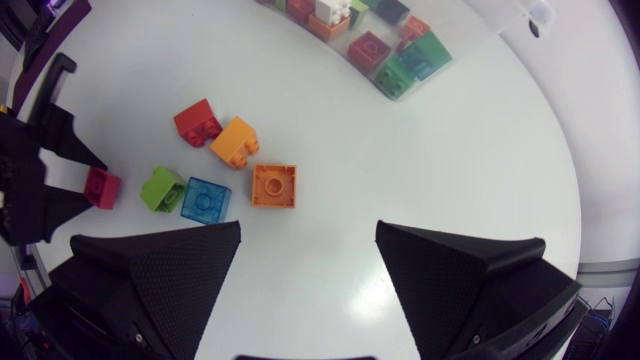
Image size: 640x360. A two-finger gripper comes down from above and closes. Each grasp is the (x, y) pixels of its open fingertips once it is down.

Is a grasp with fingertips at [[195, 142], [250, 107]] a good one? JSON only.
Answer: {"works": false, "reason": "slips"}

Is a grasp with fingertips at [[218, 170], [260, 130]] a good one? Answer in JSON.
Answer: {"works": true}

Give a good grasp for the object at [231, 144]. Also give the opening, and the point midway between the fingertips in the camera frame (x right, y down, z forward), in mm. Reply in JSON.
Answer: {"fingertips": [[222, 172], [254, 127]], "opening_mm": 46, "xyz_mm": [-59, -16, 179]}

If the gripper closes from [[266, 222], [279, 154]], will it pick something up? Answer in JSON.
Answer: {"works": true}

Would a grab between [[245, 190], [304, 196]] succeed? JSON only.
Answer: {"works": true}

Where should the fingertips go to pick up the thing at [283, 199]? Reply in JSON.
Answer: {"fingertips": [[241, 186], [308, 190]]}

